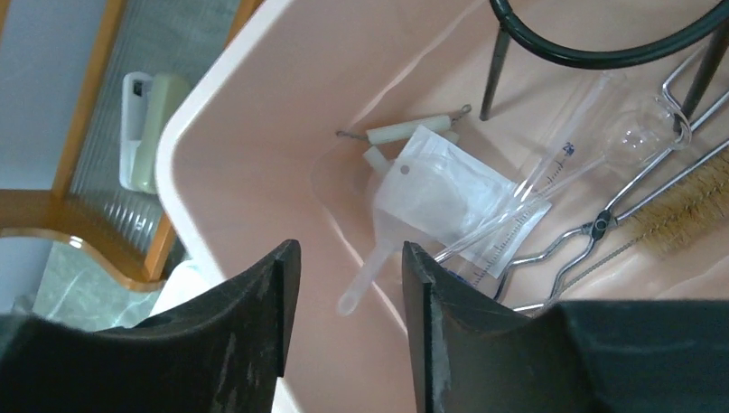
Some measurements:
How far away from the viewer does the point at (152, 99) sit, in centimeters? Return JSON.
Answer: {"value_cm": 32.6}
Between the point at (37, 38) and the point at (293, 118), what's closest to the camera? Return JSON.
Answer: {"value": "point at (293, 118)"}
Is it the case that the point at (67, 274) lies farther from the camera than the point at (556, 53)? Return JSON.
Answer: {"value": true}
